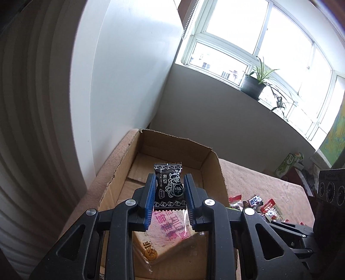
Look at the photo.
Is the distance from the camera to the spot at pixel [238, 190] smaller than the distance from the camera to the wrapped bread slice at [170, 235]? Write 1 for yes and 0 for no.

0

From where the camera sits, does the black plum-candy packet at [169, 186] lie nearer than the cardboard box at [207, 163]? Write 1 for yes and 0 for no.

1

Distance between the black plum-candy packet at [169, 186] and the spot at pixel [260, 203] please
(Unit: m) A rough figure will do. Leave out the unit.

0.28

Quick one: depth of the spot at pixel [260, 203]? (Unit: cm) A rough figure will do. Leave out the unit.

24

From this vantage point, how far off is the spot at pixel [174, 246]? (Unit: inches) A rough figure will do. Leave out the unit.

5

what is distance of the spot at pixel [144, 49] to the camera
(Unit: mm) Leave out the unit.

227

